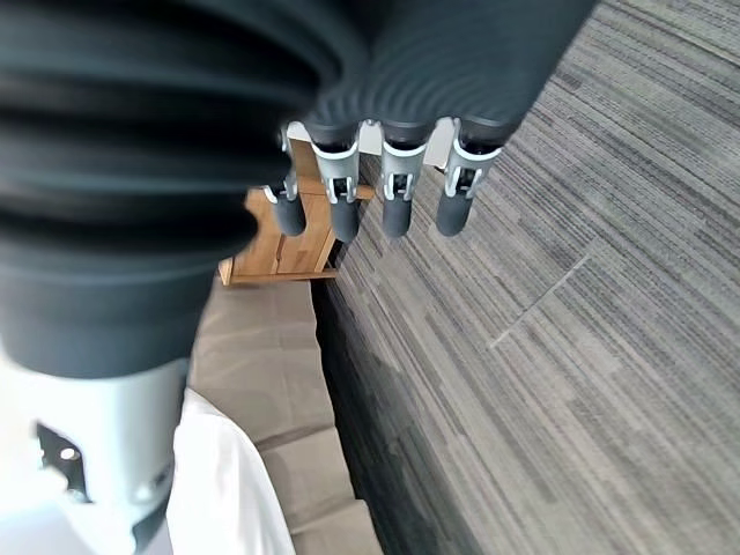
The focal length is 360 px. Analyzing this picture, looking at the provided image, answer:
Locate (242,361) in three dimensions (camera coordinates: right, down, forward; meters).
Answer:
(-0.314, 0.189, 1.039)

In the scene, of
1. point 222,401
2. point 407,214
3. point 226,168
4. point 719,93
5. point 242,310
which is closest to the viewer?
point 226,168

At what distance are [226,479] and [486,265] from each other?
2.419 feet

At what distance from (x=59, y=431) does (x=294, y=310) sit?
111.0cm

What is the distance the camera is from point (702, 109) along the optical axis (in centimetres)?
49.4

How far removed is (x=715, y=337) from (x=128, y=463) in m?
0.682

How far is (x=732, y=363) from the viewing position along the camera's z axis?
18.97 inches

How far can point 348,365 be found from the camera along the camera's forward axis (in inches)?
50.53

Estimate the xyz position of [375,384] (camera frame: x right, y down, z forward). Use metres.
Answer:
(0.071, 0.283, 1.153)

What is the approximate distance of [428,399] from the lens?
37.65 inches

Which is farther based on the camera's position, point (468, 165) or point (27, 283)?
point (468, 165)

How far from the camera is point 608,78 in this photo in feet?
1.922

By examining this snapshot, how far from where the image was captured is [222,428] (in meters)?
0.837

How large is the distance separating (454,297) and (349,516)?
0.560 metres

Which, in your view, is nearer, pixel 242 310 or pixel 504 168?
pixel 504 168

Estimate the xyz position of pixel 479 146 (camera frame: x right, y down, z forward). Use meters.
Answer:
(0.038, -0.045, 0.110)

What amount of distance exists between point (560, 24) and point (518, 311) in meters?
0.733

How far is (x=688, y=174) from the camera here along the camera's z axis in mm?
512

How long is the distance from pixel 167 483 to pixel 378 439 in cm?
112.2

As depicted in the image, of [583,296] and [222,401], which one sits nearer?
[583,296]

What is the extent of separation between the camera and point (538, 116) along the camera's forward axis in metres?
0.684

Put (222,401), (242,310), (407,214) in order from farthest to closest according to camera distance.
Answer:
(242,310) → (222,401) → (407,214)

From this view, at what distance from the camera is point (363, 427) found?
4.022 feet
